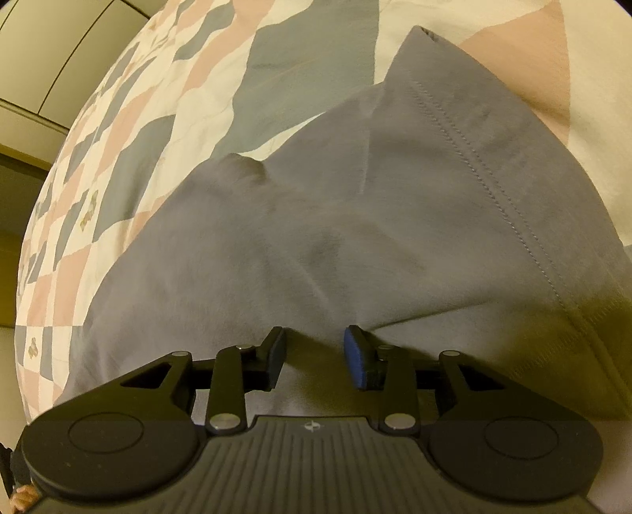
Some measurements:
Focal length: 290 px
From the camera, how far is the spot at pixel (459,321) (meters)? -> 0.109
From the camera, how far is the spot at pixel (111,482) (meters)? -> 0.032
From the camera, how far is the spot at pixel (326,121) (meters)? -> 0.156
From the camera, how far is the spot at pixel (294,252) (meters)? -> 0.136
